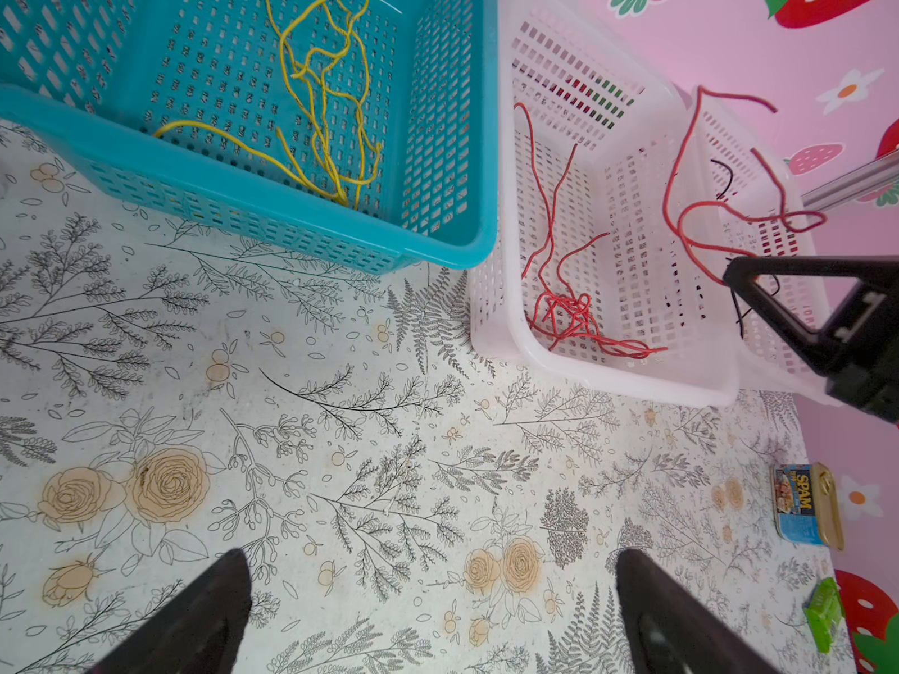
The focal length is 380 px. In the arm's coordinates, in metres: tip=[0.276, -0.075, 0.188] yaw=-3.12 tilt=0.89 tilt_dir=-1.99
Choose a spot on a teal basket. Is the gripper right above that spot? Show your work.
Teal basket: pixel (94, 71)
Going straight down, the gripper lands at: (304, 521)
Gap right in the image ≈ -0.148 m
Gap up in the image ≈ 0.239 m
Image right, in the arm's axes = (cos(yaw), sin(yaw)) = (cos(-3.12), sin(-3.12)) = (-1.000, -0.022)
Image up, in the arm's axes = (-sin(yaw), cos(yaw)) = (0.022, -1.000)
Move = gap right × image right + gap up × image up = -0.148 × (-1.000, -0.022) + 0.239 × (0.022, -1.000) = (0.153, -0.236) m
New position = tip + move = (0.276, -0.075) + (0.153, -0.236) = (0.429, -0.311) m
Length of the move = √(0.153² + (-0.236)²) = 0.281 m
Lined up (within 0.02 m)? 0.281 ≥ 0.02, so no
